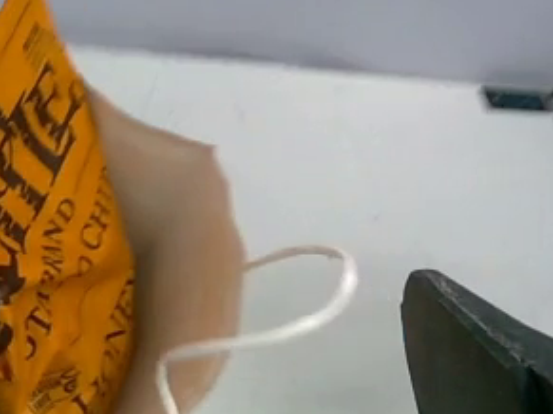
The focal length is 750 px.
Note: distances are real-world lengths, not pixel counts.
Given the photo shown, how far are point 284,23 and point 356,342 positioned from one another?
1.043 feet

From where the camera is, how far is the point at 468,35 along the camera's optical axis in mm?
834

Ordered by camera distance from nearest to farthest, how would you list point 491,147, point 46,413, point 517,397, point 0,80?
point 517,397 → point 0,80 → point 46,413 → point 491,147

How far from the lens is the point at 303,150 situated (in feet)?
2.478

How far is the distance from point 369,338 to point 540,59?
0.443 metres

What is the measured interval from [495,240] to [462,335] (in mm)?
727

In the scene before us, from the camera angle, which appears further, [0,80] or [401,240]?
[401,240]

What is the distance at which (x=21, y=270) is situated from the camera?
0.304m

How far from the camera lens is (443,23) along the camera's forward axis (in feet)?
2.638

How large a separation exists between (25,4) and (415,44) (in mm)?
590

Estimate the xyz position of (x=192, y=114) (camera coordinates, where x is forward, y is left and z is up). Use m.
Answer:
(0.717, 0.081, 0.089)

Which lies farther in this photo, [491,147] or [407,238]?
[491,147]

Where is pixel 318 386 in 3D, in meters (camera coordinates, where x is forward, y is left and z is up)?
(0.639, -0.035, -0.152)

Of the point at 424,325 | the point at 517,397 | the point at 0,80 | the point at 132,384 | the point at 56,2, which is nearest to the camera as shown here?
the point at 517,397

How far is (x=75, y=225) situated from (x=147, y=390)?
0.278 feet

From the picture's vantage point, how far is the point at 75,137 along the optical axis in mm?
345

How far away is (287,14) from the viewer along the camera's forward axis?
730mm

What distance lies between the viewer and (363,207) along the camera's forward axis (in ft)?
2.472

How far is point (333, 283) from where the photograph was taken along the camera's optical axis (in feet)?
2.281

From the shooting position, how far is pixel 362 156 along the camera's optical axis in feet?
2.576

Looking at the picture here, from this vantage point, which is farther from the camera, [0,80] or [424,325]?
[0,80]

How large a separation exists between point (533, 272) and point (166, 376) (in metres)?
0.596

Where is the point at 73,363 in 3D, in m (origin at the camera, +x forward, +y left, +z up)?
(0.340, 0.094, -0.073)
